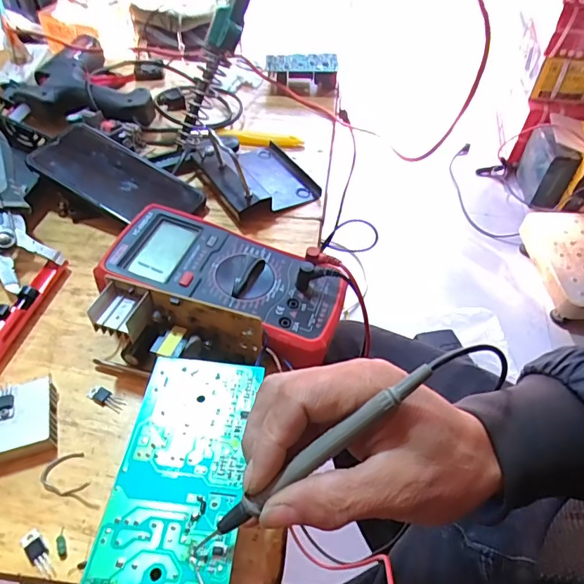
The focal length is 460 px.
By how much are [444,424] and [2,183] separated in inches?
16.21

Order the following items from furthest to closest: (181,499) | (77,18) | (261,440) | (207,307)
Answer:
(77,18) → (207,307) → (181,499) → (261,440)

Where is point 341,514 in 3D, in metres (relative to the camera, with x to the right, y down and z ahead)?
(0.022, 0.100, 0.205)

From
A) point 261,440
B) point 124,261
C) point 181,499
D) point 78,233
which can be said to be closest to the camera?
point 261,440

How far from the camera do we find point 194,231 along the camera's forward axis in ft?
1.22

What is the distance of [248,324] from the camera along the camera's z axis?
307mm

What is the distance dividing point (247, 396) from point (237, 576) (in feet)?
0.33

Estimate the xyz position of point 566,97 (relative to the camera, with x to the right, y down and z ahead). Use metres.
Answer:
(0.812, -0.575, 1.364)

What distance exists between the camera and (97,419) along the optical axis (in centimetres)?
31.7

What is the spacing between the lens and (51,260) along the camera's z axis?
1.317 feet

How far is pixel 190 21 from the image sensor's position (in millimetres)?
1082

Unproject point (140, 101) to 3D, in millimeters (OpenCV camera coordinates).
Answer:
(-169, -213, 513)

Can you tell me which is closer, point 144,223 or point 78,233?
point 144,223

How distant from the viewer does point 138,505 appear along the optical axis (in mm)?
243

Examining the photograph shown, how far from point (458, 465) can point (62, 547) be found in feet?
0.75

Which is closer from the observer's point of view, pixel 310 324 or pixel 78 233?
pixel 310 324

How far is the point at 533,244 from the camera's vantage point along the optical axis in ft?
3.70

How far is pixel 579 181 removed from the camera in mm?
1224

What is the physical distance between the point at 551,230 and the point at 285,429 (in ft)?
3.78

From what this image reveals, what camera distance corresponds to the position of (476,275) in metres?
1.17

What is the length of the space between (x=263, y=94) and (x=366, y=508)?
556mm

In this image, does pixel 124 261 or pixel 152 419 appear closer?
pixel 152 419

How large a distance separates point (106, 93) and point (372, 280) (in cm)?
78.9
